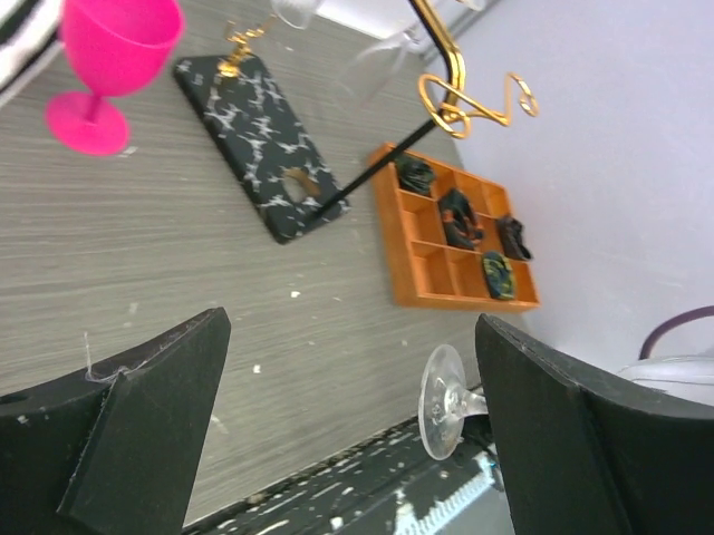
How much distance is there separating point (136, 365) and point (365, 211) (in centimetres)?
59.5

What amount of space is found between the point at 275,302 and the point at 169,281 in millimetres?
121

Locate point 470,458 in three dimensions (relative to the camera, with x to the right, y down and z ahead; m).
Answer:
(0.162, 0.270, 0.620)

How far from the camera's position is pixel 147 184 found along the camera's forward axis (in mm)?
464

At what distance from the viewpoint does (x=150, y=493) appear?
0.093m

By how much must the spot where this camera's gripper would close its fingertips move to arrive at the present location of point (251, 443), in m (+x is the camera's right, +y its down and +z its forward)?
(-0.103, 0.157, 0.286)

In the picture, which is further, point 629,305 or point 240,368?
point 629,305

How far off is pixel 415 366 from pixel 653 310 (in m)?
0.447

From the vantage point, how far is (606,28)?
2.479ft

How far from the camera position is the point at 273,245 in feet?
1.775

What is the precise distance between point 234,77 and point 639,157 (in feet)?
2.188

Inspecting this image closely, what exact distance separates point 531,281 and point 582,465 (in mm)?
815

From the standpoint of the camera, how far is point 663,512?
0.206 ft

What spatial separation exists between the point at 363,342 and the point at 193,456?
0.463 metres

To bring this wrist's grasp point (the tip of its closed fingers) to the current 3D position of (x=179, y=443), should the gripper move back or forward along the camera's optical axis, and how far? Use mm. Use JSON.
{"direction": "back", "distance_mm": 41}

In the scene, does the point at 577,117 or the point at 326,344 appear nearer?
the point at 326,344

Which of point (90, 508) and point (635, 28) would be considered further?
point (635, 28)

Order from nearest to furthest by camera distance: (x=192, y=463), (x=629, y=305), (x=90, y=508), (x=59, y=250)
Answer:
(x=90, y=508) → (x=192, y=463) → (x=59, y=250) → (x=629, y=305)

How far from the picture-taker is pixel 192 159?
51.0 cm

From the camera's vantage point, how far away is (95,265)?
403 mm

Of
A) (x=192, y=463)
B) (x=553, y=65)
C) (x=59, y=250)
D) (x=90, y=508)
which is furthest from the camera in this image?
(x=553, y=65)

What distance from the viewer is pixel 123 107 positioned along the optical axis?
1.569 ft

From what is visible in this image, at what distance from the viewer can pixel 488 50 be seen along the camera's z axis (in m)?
0.920

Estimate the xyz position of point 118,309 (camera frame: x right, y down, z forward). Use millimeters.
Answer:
(-221, 37, 403)

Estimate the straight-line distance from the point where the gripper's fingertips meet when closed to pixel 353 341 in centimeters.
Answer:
42.3

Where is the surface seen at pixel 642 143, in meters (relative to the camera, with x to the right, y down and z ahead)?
(0.483, -0.214, 0.732)

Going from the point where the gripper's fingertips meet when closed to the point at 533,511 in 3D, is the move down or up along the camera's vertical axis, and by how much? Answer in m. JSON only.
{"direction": "down", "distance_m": 0.039}
